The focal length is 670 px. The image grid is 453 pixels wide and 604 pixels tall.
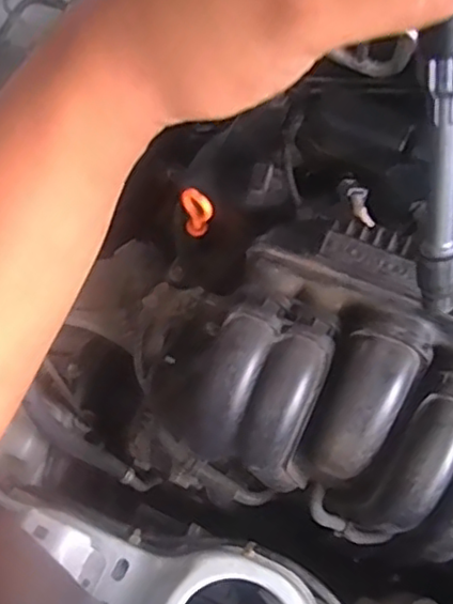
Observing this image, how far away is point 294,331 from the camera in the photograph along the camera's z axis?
54.8cm

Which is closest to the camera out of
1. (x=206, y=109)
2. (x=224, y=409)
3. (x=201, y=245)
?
(x=206, y=109)

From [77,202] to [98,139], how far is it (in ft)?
0.08

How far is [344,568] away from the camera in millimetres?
1121

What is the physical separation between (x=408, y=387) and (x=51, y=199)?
1.227 feet

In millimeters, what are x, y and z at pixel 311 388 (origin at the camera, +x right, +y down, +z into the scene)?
(69, 71, 541)

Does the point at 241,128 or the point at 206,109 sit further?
the point at 241,128

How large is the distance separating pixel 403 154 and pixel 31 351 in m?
0.51

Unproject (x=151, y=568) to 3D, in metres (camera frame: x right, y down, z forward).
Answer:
(-0.067, 0.235, 0.561)

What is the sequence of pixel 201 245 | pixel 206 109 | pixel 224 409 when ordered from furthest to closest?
1. pixel 201 245
2. pixel 224 409
3. pixel 206 109

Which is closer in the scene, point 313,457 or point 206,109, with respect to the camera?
point 206,109

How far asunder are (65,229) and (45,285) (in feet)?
0.08

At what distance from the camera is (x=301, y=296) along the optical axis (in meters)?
0.57

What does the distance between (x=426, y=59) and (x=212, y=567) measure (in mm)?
433

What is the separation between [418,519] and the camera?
530 mm

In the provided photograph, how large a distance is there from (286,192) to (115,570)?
0.38 m

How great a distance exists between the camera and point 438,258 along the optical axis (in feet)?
0.98

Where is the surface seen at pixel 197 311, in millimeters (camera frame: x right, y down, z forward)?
(-29, 11, 654)

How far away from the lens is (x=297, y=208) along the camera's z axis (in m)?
0.66

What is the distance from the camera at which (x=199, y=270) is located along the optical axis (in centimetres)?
65.3

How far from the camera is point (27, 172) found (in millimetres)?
232

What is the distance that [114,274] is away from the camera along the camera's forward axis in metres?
0.78
